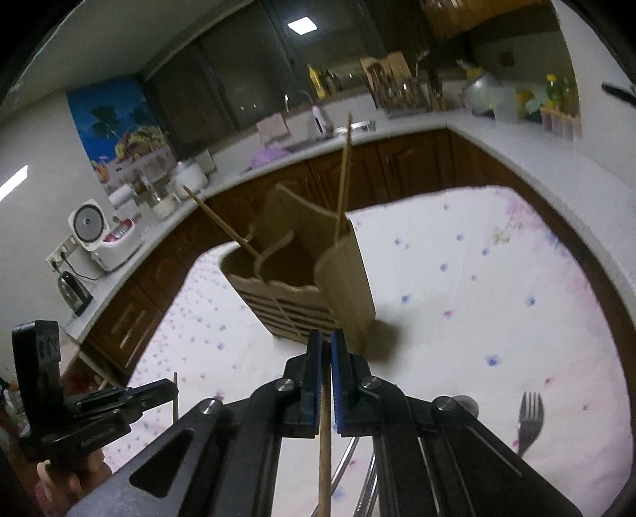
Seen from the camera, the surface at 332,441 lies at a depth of 202 millimeters.
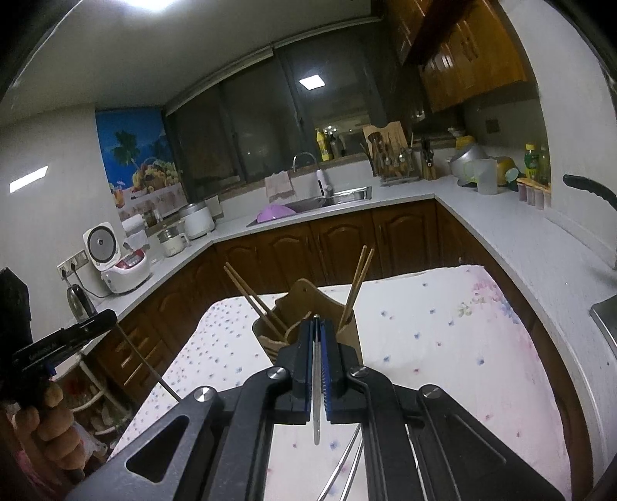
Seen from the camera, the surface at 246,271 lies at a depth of 1591 millimeters.
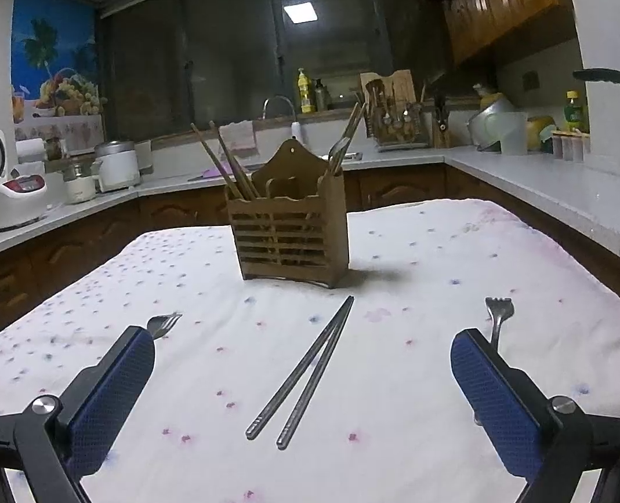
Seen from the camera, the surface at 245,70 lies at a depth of 2016 millimeters.
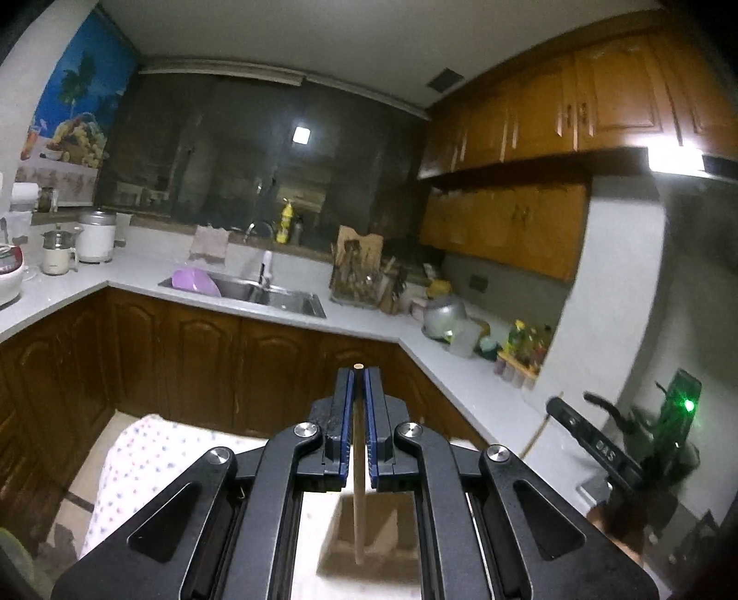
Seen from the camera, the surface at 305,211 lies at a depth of 1755 millimeters.
